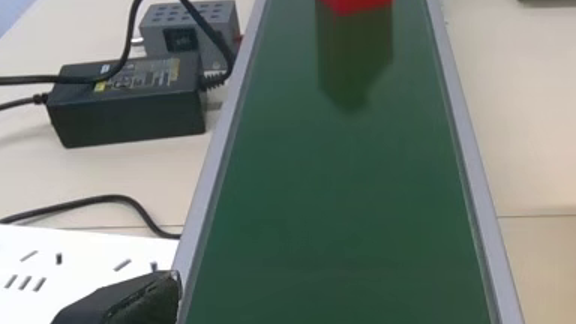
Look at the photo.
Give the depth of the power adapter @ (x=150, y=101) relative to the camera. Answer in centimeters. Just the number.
35.2
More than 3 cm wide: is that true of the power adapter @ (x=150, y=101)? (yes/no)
Yes
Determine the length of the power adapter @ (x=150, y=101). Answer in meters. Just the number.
0.091
